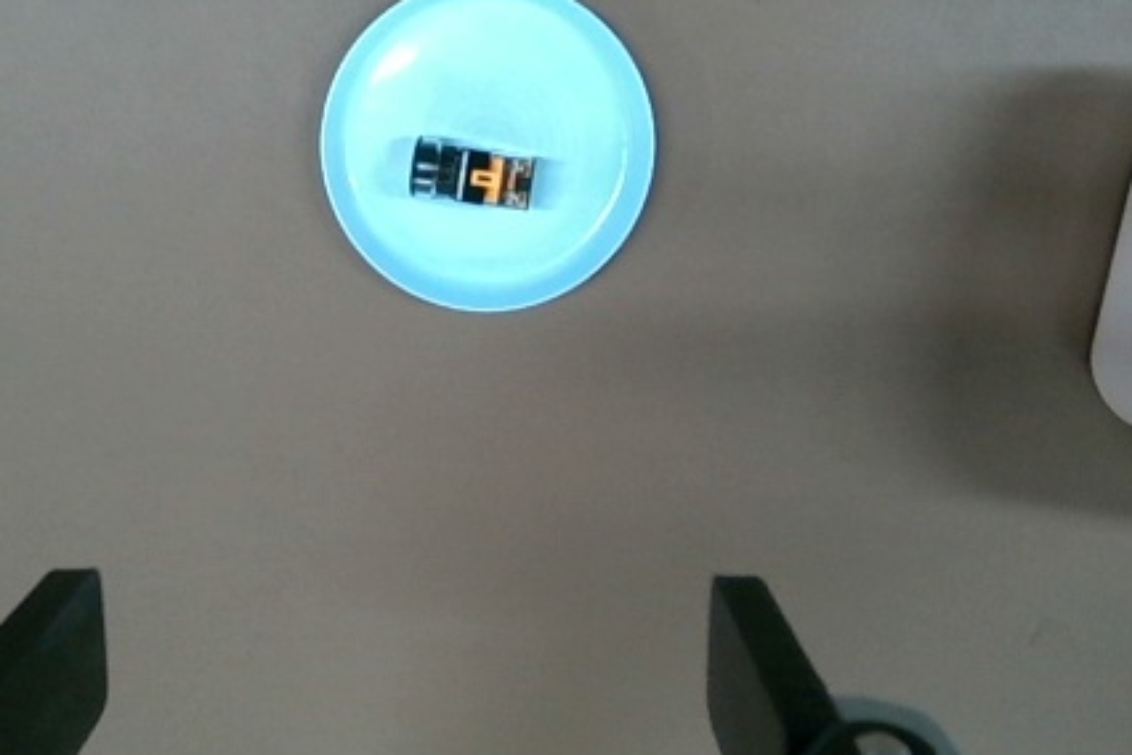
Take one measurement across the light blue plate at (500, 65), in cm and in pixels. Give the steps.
True size ≈ 18.6 cm
Edge pixels: (338, 219), (635, 70)
Apparent size = √((635 − 338)² + (219 − 70)²) = 332 px
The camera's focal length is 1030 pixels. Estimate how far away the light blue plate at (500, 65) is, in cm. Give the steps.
Depth = focal length × true size / apparent size = 1030 × 18.6 / 332 = 57.7 cm
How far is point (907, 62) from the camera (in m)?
0.579
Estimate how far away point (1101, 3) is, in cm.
57.2
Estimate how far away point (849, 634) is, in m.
0.631
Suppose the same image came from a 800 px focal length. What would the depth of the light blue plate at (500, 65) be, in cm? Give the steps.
Depth = focal length × true size / apparent size = 800 × 18.6 / 332 = 44.8 cm
